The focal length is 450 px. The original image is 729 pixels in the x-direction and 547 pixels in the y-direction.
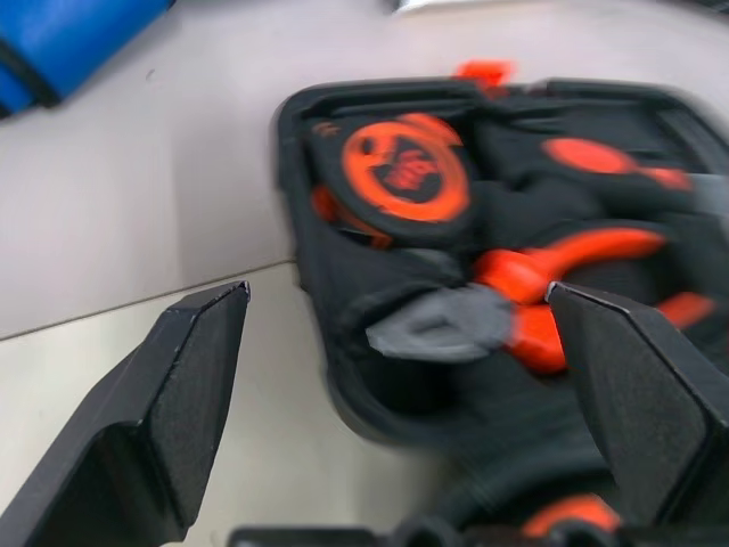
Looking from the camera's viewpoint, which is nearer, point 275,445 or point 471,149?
point 275,445

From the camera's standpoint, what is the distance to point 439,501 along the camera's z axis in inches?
5.04

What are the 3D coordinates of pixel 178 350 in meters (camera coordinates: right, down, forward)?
(-0.029, 0.012, 0.069)

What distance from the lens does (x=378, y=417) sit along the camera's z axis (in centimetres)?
12.9

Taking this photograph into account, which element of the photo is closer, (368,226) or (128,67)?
(368,226)

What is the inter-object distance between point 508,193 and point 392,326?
82 millimetres

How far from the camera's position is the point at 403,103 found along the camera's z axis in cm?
19.8

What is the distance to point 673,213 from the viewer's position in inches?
7.66

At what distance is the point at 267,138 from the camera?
188mm

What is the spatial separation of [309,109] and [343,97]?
0.02 metres

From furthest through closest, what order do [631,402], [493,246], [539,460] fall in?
[493,246] → [539,460] → [631,402]

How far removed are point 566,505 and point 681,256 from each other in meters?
0.12

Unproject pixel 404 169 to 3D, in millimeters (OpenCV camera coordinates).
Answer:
(15, -39, 168)

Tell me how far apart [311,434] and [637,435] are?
0.09 metres

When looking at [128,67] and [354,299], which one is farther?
[128,67]

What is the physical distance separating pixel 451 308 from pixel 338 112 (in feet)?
0.32

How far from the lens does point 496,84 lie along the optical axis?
0.22m

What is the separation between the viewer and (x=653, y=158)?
0.709ft

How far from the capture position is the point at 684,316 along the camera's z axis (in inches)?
6.67

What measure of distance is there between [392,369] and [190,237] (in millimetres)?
86

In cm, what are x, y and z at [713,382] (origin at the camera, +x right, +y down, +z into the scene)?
(4.9, 1.5, 6.3)

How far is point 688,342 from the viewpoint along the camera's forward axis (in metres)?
0.07

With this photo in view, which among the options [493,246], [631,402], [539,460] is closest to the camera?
[631,402]
